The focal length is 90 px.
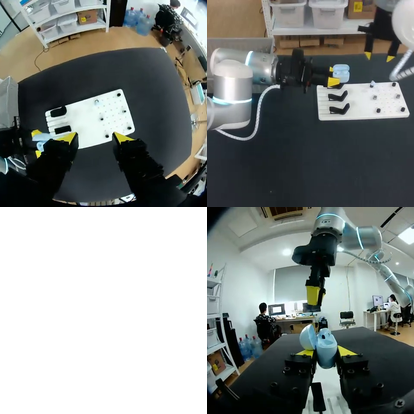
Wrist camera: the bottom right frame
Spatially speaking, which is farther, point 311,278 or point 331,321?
point 331,321

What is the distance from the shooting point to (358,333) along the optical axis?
0.533 metres

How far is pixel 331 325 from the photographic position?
2.859m

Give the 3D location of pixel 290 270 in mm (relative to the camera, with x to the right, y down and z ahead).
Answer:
(-770, -1445, 3023)

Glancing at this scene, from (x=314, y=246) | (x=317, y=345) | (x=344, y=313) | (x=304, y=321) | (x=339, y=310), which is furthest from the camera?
(x=339, y=310)

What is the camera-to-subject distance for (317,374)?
21.2 centimetres

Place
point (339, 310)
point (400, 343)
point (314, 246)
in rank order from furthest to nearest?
point (339, 310), point (400, 343), point (314, 246)

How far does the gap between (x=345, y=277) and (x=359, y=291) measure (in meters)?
0.686

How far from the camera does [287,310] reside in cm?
302.3

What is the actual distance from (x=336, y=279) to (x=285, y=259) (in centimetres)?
179.7

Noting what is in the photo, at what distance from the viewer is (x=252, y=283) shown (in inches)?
86.24

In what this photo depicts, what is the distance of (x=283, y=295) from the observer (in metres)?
3.056

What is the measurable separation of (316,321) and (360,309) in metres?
1.492

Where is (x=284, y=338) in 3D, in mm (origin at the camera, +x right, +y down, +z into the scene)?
(-190, 196, 617)

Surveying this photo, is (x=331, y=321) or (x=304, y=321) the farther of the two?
(x=331, y=321)

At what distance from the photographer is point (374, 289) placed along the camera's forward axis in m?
2.515

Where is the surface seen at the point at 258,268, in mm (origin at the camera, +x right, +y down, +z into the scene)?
(-1777, -1359, 2419)

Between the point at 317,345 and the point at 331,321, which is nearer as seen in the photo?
the point at 317,345

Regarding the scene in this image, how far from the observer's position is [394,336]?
159.4 centimetres

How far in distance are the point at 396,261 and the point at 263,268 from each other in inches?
183.38

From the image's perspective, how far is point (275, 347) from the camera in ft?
1.461

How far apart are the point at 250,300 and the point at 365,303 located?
3.512 metres

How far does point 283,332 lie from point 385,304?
3437 millimetres
